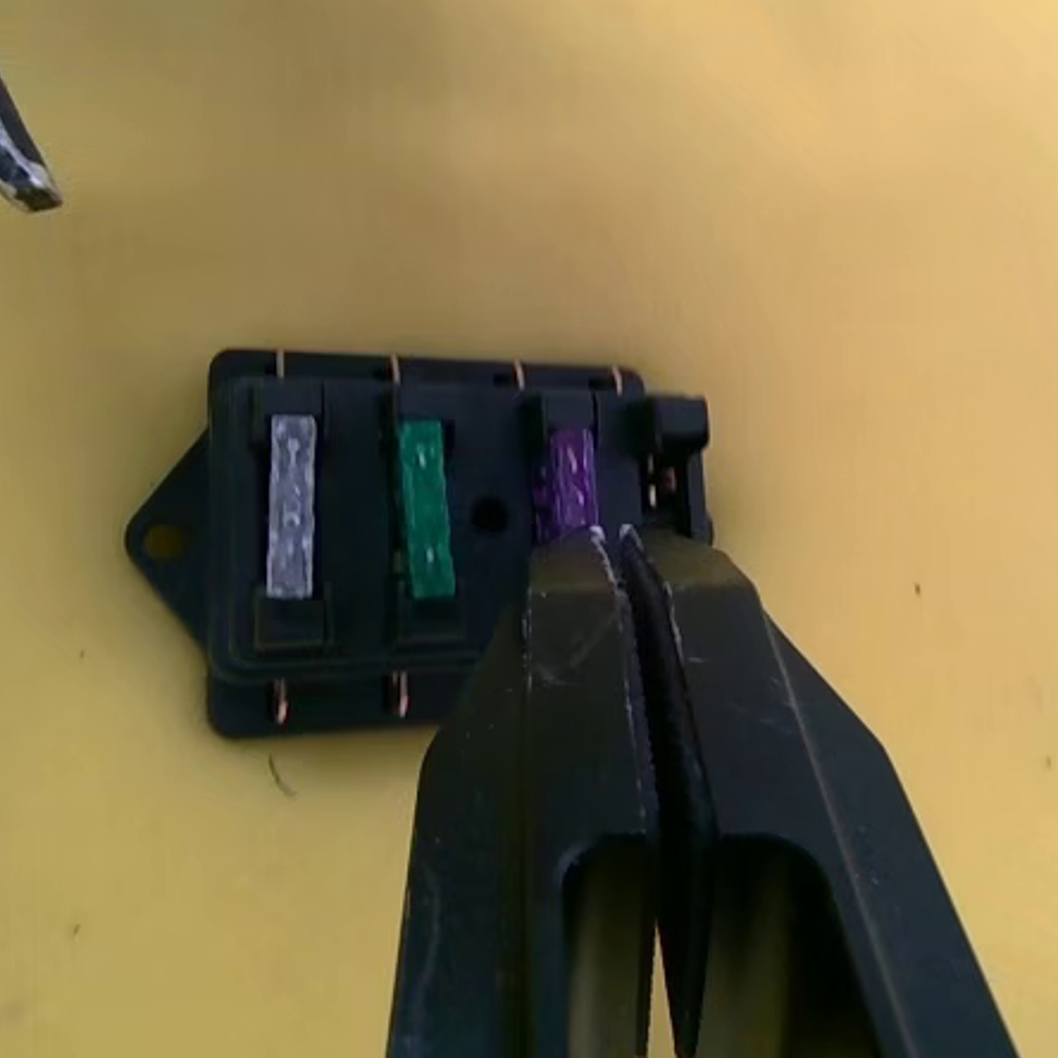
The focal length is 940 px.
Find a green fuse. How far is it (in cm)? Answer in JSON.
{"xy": [422, 451], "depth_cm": 12.4}
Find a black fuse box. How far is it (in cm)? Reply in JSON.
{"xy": [353, 654], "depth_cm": 11.7}
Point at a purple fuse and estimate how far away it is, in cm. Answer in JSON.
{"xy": [565, 492], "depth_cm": 12.8}
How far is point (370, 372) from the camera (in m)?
0.136
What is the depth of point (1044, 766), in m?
0.140
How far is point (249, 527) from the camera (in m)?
0.117
